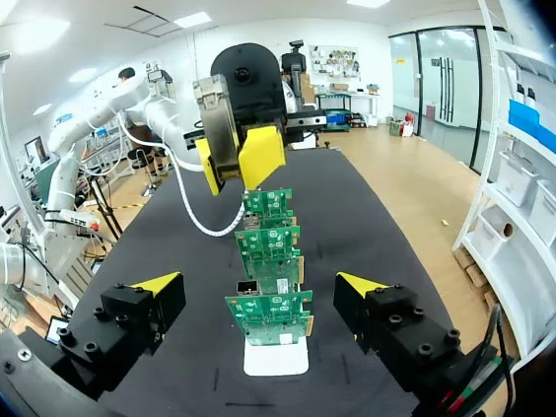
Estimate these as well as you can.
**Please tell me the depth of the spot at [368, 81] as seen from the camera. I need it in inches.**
around 135.4in

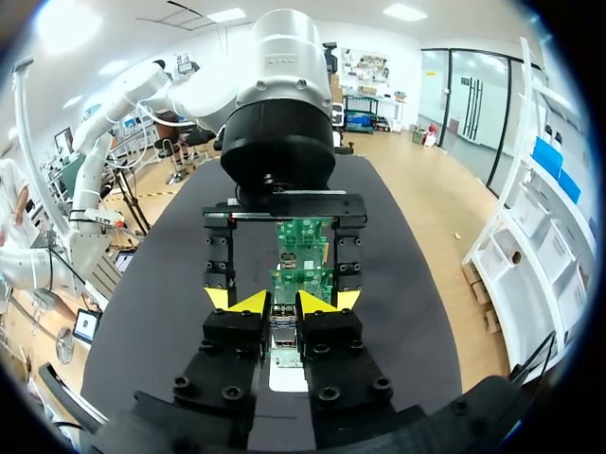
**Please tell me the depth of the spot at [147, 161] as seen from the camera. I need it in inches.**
around 113.7in

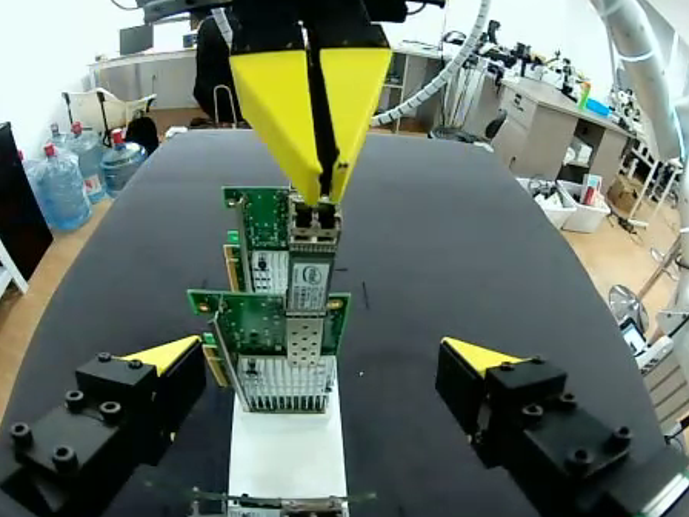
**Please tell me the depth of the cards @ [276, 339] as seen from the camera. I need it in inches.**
around 5.6in

